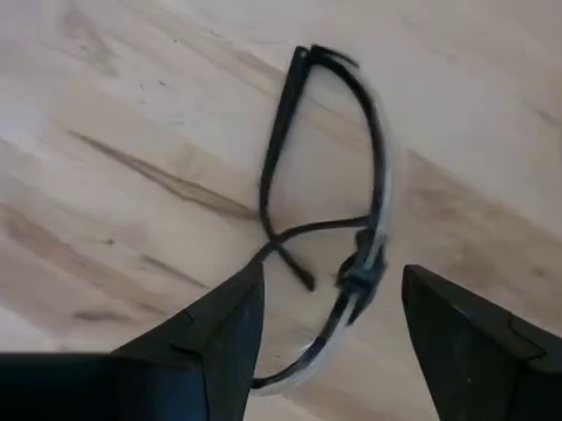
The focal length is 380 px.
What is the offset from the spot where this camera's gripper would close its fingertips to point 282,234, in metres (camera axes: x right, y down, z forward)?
(-0.015, -0.008, 0.063)

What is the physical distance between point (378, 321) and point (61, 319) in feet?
0.53

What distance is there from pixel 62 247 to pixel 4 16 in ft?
0.35

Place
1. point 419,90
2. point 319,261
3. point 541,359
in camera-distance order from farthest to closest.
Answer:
point 319,261 > point 419,90 > point 541,359

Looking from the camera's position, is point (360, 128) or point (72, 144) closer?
point (360, 128)

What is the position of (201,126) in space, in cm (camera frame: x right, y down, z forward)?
(-3.4, -3.7, 16.8)

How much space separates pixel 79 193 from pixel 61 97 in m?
0.04

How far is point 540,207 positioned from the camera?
0.15m

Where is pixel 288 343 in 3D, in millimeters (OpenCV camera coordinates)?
(4, 64, 182)

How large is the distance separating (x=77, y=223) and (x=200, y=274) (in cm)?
6.4

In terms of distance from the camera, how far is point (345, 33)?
0.15m

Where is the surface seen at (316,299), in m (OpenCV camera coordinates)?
(0.017, 0.042, 0.175)

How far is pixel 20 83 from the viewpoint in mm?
176

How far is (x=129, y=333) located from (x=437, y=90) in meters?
0.18

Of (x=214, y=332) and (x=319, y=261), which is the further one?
(x=319, y=261)

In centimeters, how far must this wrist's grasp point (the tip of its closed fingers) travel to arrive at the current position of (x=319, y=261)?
6.3

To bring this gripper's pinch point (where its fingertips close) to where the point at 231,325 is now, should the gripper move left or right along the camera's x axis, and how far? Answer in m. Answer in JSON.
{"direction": "left", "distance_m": 0.025}

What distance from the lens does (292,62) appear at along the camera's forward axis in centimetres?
15.6

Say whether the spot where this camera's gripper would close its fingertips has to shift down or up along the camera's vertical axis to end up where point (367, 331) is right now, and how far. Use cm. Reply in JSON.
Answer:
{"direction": "down", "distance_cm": 3.8}

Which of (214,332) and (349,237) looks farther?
(349,237)

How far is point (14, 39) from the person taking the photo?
17.3 cm

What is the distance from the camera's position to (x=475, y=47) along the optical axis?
145 millimetres

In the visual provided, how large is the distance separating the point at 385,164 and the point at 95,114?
131 mm

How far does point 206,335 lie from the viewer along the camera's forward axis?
0.06m

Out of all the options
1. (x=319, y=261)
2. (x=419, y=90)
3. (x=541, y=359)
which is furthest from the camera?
(x=319, y=261)

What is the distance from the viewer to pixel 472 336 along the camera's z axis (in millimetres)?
69

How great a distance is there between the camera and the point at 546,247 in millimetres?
155
